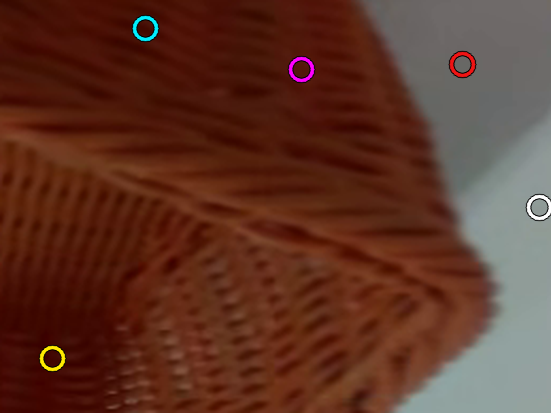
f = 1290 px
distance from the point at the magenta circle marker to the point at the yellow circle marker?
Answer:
24.0 centimeters
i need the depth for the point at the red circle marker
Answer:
35.0 centimeters
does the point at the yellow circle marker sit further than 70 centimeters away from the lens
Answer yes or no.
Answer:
No
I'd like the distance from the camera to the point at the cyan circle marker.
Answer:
24.4 centimeters
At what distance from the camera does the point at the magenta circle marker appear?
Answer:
25.6 centimeters
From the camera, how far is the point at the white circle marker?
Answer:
40.2 centimeters
